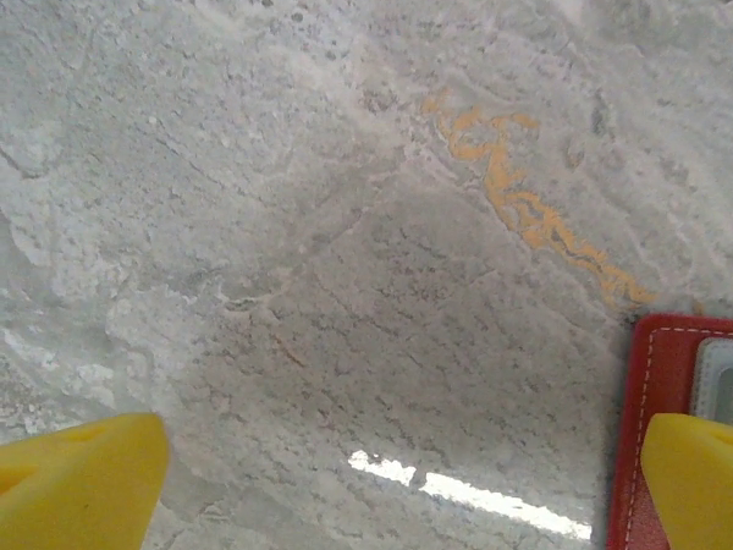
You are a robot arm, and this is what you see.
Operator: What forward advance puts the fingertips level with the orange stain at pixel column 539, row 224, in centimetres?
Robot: 3.8 centimetres
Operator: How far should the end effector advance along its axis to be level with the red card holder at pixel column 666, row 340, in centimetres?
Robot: 2.3 centimetres
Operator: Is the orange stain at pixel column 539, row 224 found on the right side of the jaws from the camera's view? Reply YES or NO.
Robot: YES
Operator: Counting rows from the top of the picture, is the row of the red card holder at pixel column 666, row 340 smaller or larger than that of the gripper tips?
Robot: Smaller
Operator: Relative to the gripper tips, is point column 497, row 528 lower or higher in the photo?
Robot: Lower
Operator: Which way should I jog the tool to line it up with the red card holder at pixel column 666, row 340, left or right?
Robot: Right
